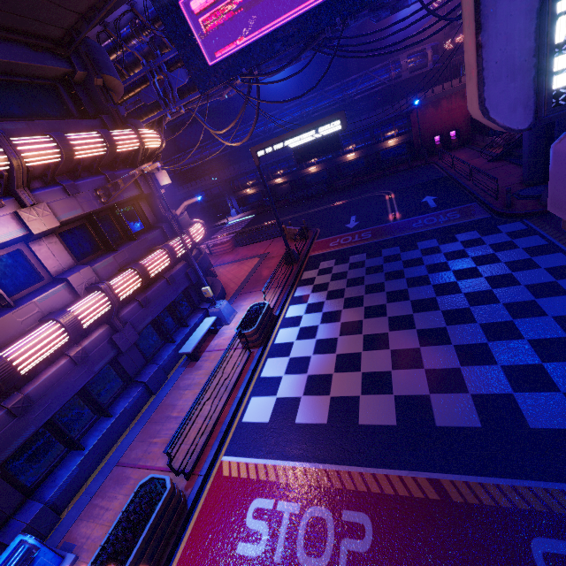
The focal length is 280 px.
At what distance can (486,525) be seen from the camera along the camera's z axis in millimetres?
5031

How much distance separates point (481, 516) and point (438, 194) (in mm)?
20968

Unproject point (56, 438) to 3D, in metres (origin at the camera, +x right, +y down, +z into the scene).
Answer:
(-6.96, 4.76, 8.69)

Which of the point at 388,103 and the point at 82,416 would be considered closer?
the point at 82,416

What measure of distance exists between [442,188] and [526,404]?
19588 millimetres

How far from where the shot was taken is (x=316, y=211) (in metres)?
29.2

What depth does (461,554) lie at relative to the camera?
15.9 ft

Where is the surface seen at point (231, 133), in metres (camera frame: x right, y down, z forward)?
(-7.00, -20.17, 38.31)

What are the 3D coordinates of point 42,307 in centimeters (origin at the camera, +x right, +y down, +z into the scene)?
(-714, 72, 841)

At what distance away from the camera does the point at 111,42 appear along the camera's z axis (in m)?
15.7

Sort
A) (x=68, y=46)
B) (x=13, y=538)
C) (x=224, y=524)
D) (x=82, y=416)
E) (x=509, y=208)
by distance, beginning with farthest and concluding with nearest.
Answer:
(x=509, y=208), (x=68, y=46), (x=82, y=416), (x=13, y=538), (x=224, y=524)

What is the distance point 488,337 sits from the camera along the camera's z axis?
27.9ft

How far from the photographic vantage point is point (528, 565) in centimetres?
448

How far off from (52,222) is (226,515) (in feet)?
31.9

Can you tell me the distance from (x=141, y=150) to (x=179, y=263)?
5.18 m

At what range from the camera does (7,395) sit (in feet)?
24.3

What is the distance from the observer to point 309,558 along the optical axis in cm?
547

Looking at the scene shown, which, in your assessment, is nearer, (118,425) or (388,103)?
(118,425)

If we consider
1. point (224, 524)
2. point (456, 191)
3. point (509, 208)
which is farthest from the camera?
point (456, 191)

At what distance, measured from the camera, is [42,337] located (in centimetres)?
757

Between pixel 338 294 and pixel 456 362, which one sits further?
pixel 338 294

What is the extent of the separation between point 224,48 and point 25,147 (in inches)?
434

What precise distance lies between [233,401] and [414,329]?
666cm
